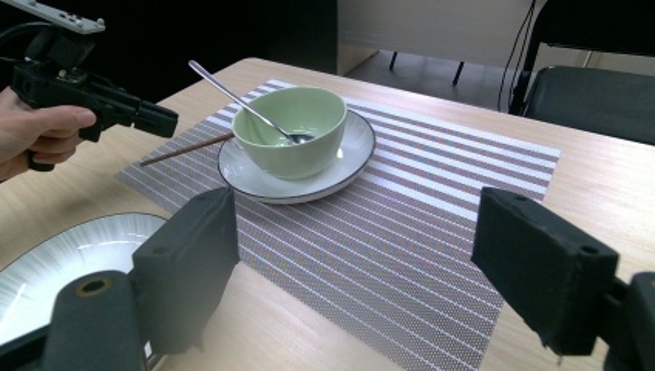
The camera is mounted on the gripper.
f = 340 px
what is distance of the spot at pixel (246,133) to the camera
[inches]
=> 14.8
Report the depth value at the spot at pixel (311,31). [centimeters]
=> 147.1
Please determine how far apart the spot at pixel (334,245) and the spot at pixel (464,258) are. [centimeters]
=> 11.3
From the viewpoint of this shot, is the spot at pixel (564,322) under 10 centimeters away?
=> Yep
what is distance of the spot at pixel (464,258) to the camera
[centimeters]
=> 28.4
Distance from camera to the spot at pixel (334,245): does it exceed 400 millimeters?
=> Nope
